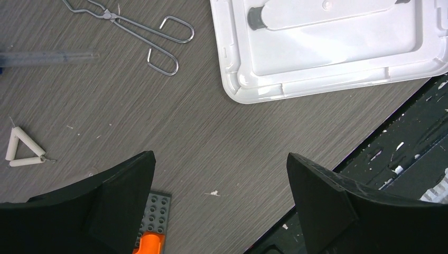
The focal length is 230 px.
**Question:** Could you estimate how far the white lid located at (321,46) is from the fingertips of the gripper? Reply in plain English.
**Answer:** Distance is 0.234 meters.

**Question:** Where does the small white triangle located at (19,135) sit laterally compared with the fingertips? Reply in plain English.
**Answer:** Approximately 0.309 meters left.

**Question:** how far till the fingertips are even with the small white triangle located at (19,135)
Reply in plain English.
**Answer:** Approximately 0.132 meters.

